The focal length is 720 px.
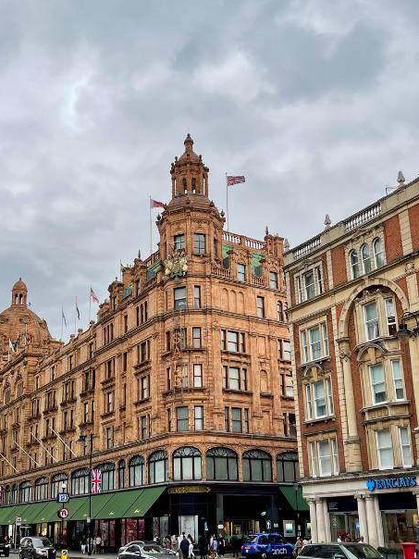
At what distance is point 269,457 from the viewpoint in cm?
6071

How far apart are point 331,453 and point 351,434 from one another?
9.20 ft

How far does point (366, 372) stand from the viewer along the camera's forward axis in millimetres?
38385

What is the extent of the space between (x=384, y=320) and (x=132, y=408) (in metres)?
32.0

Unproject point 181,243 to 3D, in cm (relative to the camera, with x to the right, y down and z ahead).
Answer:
(-244, -313, 6316)

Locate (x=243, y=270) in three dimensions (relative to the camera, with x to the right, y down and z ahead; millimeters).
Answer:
(3083, -787, 64757)

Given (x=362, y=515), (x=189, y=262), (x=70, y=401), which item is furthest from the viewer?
(x=70, y=401)

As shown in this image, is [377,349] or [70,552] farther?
[70,552]

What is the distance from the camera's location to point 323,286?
42732mm

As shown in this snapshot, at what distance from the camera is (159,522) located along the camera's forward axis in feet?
188

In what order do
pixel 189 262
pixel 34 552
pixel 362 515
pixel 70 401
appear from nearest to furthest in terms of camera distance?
pixel 362 515
pixel 34 552
pixel 189 262
pixel 70 401

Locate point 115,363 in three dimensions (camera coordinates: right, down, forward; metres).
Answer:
(-9.04, 8.03, 68.78)

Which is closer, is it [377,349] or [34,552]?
[377,349]

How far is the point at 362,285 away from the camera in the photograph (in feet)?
129

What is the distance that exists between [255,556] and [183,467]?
33.9ft

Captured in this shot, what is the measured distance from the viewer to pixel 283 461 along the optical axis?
61.6 m

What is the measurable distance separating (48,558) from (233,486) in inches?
633

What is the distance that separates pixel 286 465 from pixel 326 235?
1041 inches

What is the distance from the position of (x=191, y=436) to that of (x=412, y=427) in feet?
81.1

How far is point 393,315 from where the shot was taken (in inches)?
1468

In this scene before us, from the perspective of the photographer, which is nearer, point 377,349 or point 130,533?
point 377,349

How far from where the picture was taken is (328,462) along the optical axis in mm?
41218

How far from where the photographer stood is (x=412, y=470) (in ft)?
114
